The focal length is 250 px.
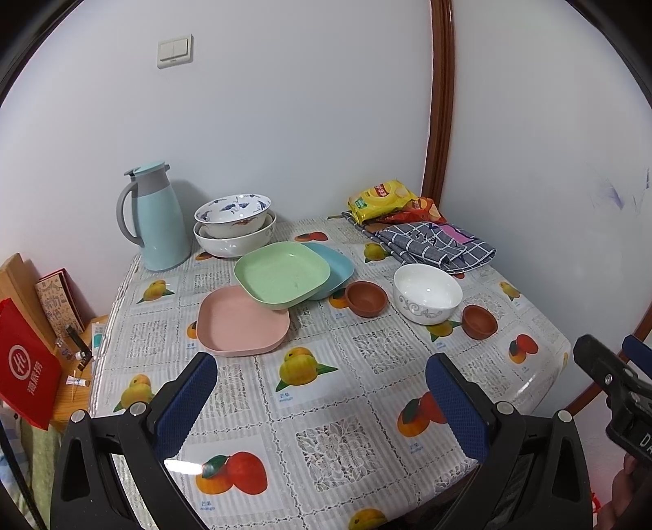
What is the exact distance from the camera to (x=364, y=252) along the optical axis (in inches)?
22.16

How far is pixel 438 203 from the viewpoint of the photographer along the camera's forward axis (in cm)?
82.7

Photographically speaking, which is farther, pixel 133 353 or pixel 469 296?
pixel 469 296

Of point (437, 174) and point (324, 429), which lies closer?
point (324, 429)

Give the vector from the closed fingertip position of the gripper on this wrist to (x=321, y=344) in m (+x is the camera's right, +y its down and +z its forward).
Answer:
(0.000, 0.054, 0.230)

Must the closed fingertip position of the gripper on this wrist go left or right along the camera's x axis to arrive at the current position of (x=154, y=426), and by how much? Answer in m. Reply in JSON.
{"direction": "left", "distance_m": 0.053}

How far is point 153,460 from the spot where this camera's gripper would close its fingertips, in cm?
9.9

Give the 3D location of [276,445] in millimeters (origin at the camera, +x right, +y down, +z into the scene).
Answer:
(-50, 181, 236)

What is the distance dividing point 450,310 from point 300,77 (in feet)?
2.112

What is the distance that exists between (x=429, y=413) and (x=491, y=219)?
635 millimetres

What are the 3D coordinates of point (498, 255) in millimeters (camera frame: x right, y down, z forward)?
(544, -87, 626)

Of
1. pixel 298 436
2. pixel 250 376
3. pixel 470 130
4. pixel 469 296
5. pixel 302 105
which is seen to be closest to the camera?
pixel 298 436

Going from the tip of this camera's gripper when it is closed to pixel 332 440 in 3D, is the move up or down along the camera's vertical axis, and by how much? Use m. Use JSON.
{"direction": "down", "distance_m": 0.143}

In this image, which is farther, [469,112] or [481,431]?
[469,112]

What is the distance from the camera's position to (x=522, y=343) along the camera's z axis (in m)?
0.344

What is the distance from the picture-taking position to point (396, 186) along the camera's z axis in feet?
2.091

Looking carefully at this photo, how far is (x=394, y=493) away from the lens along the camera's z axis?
18.9 cm

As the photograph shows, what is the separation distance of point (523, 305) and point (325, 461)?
499mm

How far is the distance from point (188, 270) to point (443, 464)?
574 millimetres

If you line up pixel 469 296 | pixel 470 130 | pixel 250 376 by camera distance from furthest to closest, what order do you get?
pixel 470 130, pixel 469 296, pixel 250 376

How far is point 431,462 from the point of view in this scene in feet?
0.707

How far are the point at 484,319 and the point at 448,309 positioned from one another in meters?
0.110

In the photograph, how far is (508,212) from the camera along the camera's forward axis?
0.553m

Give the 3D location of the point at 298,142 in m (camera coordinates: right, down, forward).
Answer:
(-0.061, -0.380, 0.595)

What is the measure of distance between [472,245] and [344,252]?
0.339 meters

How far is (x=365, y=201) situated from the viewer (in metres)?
0.647

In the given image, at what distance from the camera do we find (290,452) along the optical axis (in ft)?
0.757
